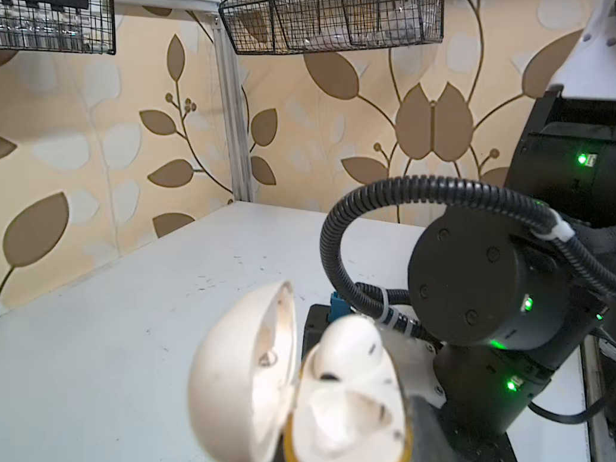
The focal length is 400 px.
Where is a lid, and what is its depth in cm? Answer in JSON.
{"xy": [243, 370], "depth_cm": 6.5}
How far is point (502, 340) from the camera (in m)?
0.175
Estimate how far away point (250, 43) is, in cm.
84.7
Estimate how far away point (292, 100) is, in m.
0.890
